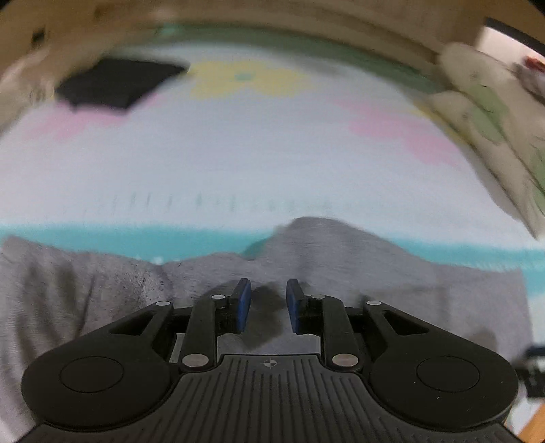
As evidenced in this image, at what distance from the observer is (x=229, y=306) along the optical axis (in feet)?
0.33

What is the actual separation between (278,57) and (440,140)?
0.45 m

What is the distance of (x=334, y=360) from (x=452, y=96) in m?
0.80

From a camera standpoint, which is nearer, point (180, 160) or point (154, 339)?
point (154, 339)

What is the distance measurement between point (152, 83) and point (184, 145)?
19.9cm

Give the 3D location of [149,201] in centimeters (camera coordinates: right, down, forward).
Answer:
(-11.0, -2.9, 21.0)

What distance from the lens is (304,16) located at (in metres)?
0.70

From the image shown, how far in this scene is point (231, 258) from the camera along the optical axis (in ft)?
0.52

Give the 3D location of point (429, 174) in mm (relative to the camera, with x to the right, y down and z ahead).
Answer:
(235, -88, 317)

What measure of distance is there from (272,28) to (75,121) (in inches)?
32.58

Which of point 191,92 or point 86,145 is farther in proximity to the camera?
point 191,92

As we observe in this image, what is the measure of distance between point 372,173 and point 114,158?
0.998 ft

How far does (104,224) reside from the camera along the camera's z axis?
0.616 feet

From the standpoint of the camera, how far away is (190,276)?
0.15 meters

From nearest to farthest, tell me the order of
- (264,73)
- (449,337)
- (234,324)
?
(449,337) → (234,324) → (264,73)

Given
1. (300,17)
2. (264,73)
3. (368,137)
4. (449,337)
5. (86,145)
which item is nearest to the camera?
(449,337)

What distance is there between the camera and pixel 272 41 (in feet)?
2.20

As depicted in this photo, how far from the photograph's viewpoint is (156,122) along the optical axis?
0.29m

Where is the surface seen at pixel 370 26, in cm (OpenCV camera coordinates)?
(40.1, -83.6, 70.6)

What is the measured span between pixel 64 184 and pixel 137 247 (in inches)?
5.44

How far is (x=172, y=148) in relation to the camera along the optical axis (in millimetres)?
260

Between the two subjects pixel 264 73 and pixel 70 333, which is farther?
pixel 264 73

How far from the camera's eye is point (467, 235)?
0.25 m
